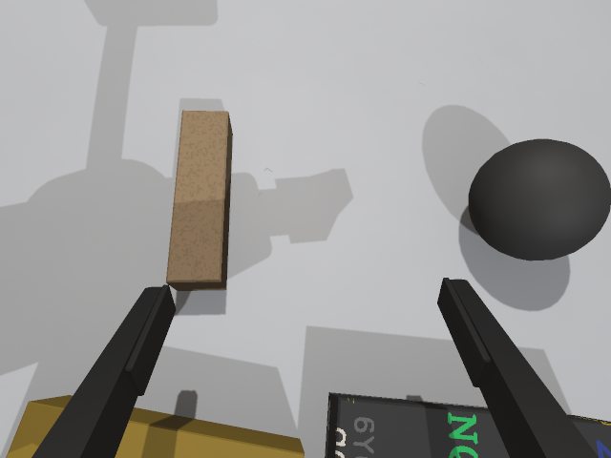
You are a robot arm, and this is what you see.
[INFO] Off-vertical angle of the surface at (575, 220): 50 degrees
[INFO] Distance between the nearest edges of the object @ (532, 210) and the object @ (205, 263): 11.7 cm
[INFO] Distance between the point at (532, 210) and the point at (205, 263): 13.8 cm
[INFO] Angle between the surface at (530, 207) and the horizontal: 50 degrees
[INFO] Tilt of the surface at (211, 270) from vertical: 90 degrees
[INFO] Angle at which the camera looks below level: 70 degrees
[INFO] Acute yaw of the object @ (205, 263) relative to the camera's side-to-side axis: 88 degrees
